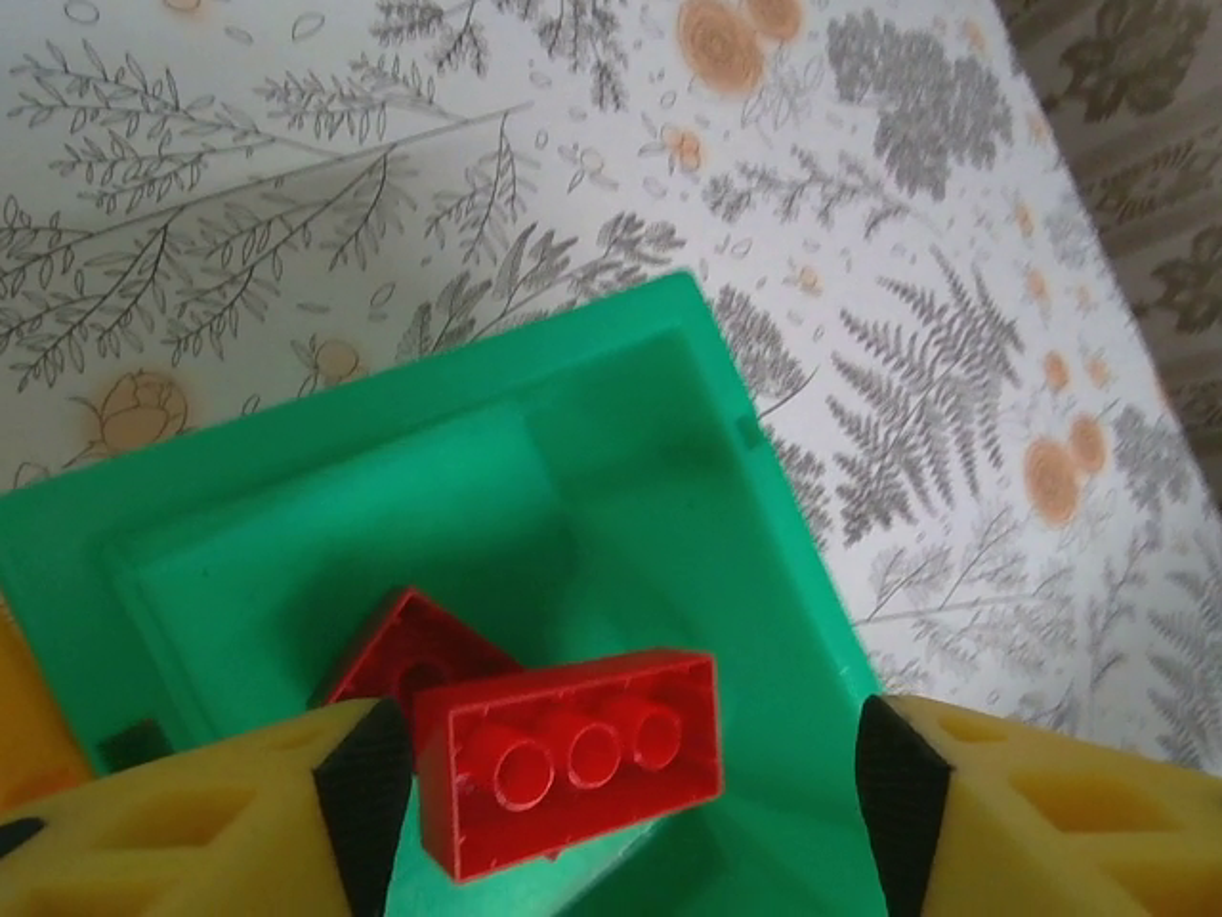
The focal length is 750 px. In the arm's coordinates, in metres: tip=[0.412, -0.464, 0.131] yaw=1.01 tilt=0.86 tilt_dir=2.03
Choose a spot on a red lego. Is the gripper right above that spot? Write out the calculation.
Red lego: pixel (541, 759)
Spot straight below the gripper: (482, 707)
Gap right in the picture ≈ 0.010 m
Gap up in the picture ≈ -0.010 m
Picture right, in the arm's axes = (cos(yaw), sin(yaw)) = (cos(1.01), sin(1.01)) = (0.532, 0.847)
Picture up, in the arm's axes = (-sin(yaw), cos(yaw)) = (-0.847, 0.532)
Move = gap right × picture right + gap up × picture up = 0.010 × (0.532, 0.847) + (-0.010) × (-0.847, 0.532) = (0.014, 0.003) m
Target = tip + move = (0.412, -0.464) + (0.014, 0.003) = (0.426, -0.461) m
Distance to move = √(0.014² + 0.003²) = 0.014 m
Lined up (within 0.02 m)? 0.014 < 0.02, so yes
